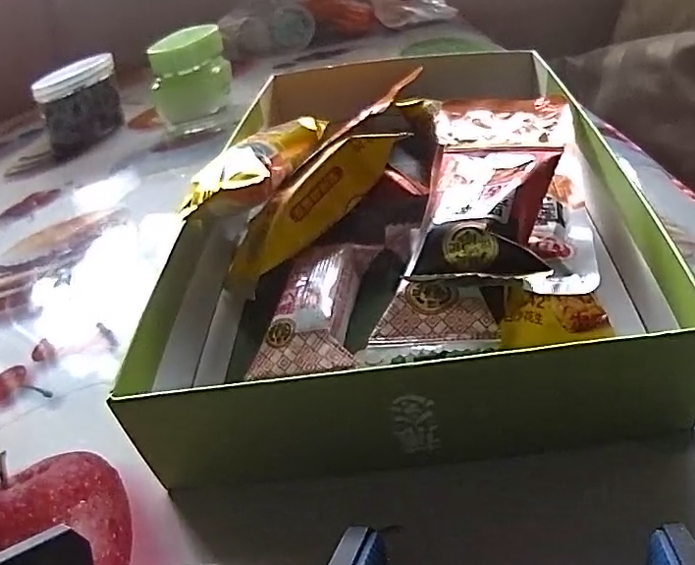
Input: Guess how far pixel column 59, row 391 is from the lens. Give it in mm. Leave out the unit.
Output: 202
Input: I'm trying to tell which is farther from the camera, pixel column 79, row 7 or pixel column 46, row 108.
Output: pixel column 79, row 7
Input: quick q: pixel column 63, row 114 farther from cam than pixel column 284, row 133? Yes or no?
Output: yes
